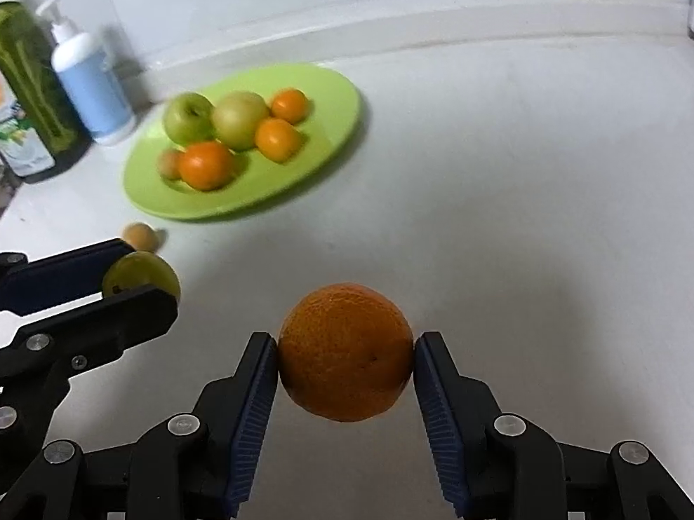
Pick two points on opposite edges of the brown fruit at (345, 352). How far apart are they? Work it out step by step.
Actual size ≈ 3.9 cm
Edges: (345, 283), (345, 421)
Size in the image = 421 - 283 = 138 px
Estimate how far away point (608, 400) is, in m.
0.168
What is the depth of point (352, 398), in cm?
10.8
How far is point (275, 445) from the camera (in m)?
0.189
